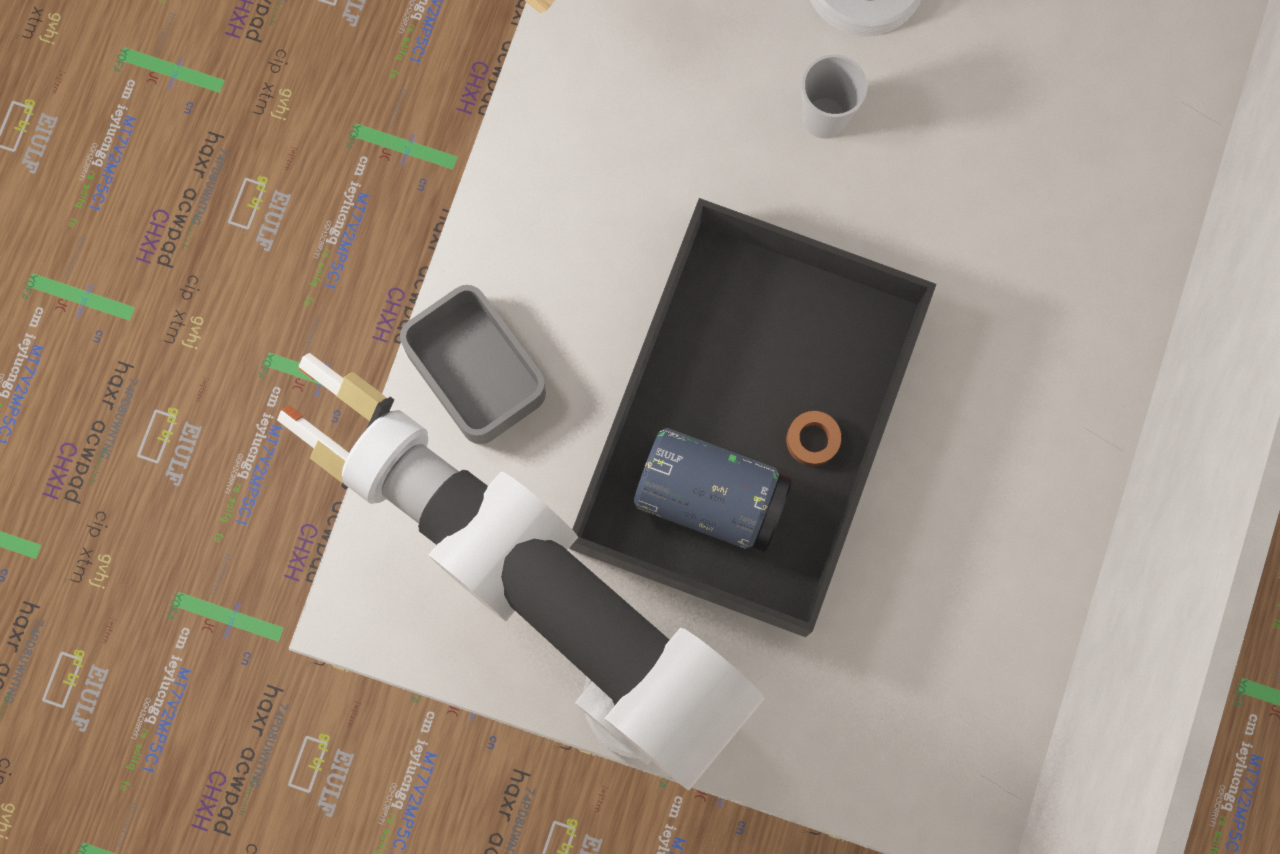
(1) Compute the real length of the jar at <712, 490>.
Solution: It measures roughly 0.5 feet.
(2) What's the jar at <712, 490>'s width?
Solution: Around 0.3 feet, I'd say.
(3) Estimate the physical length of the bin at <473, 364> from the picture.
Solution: 0.5 feet end to end.
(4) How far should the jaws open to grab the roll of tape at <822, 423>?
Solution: Looks like 0.2 feet.
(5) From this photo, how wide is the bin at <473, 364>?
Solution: 0.3 feet, roughly.
